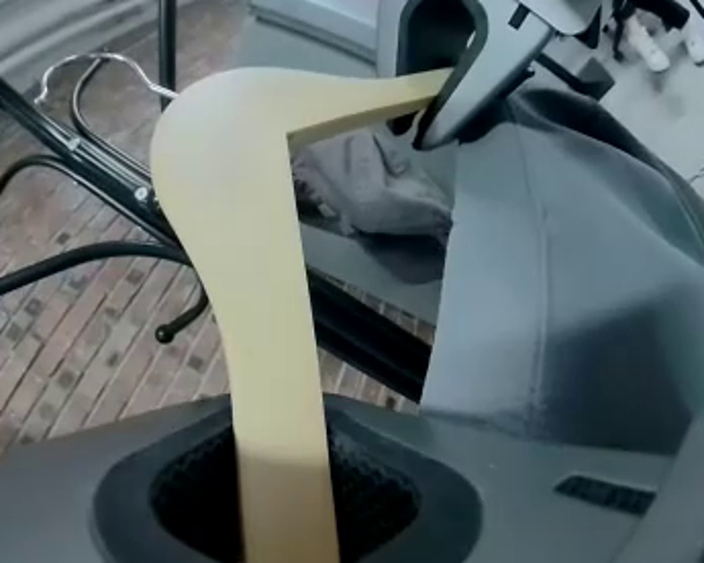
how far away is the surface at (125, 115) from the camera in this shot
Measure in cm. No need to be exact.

78 centimeters

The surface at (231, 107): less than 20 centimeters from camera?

yep

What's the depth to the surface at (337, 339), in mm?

260 millimeters

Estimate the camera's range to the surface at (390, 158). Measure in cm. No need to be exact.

31 centimeters

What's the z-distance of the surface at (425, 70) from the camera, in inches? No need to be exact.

7 inches

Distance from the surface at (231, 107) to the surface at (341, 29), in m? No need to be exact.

0.31 meters

